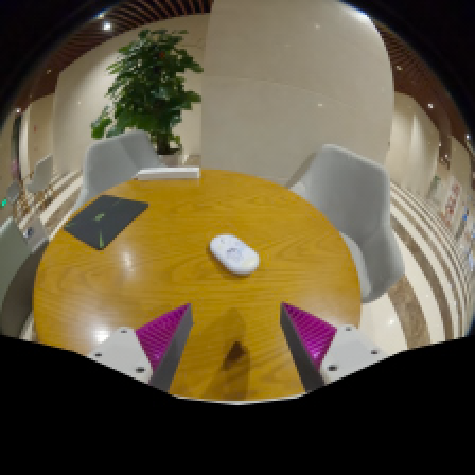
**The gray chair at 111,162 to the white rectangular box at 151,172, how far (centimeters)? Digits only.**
66.9

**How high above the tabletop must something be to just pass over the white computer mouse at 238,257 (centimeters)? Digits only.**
2.4

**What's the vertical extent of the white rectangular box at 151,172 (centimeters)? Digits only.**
3.0

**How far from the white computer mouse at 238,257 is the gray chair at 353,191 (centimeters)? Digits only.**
93.4

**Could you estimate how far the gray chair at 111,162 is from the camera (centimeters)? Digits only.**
92.3

